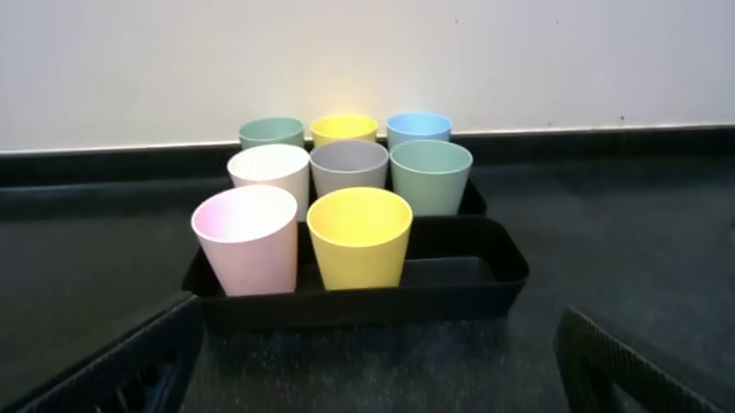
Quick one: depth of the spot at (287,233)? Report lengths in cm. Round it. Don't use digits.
twenty-seven centimetres
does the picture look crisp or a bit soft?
a bit soft
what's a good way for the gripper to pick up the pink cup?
pinch its rim gently from above
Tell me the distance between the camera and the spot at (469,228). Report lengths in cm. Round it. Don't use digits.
thirty-three centimetres
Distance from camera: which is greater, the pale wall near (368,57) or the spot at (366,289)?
the pale wall near (368,57)
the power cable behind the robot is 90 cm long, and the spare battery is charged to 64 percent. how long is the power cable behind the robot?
90 cm
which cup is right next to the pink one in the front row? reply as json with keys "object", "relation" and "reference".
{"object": "yellow cup", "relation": "next to", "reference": "pink cup"}
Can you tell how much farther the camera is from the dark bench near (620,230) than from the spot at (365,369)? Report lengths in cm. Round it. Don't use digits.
thirteen centimetres
